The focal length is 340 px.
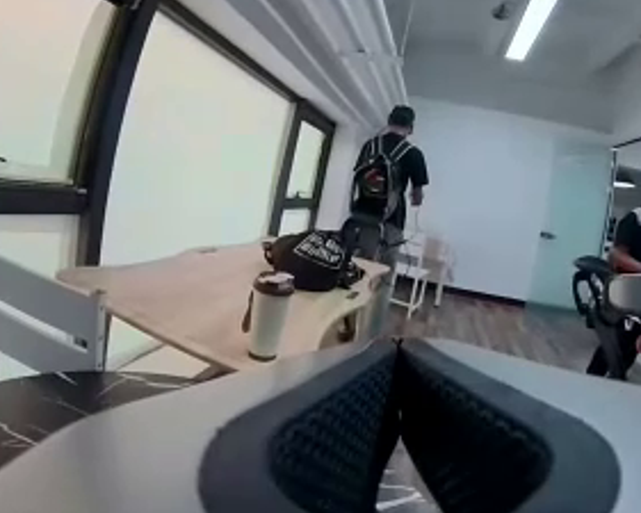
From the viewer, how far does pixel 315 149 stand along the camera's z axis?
3.324 meters

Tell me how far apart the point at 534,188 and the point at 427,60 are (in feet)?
7.027

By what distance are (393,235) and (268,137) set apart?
1.177m

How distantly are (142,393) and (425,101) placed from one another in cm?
416.9

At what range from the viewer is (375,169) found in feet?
7.064

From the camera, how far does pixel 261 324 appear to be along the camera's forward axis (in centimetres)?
76.5

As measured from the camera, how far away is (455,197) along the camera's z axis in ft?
12.705

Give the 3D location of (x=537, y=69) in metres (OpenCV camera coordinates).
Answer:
(2.656, -2.263, 3.275)

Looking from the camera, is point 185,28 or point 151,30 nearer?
point 151,30

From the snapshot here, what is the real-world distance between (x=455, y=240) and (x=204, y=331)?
363.4 centimetres

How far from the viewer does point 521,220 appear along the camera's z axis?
11.990 ft

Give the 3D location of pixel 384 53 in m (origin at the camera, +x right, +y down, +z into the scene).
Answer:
(0.344, -1.194, 1.773)

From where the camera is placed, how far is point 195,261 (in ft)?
4.534

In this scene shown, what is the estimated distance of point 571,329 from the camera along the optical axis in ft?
10.288

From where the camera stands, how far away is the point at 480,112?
3.616 meters

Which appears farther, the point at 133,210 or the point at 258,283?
the point at 133,210

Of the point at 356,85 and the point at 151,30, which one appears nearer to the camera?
the point at 151,30

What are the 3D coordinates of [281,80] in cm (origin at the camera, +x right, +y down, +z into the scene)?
(-31.8, -123.1, 227.3)

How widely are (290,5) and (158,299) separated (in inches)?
59.84

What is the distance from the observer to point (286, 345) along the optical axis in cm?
87.9

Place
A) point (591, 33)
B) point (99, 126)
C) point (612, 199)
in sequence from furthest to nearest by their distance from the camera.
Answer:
1. point (612, 199)
2. point (591, 33)
3. point (99, 126)

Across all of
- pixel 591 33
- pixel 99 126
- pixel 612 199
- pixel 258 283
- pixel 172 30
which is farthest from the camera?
pixel 612 199

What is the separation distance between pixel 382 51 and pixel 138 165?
1.454 metres
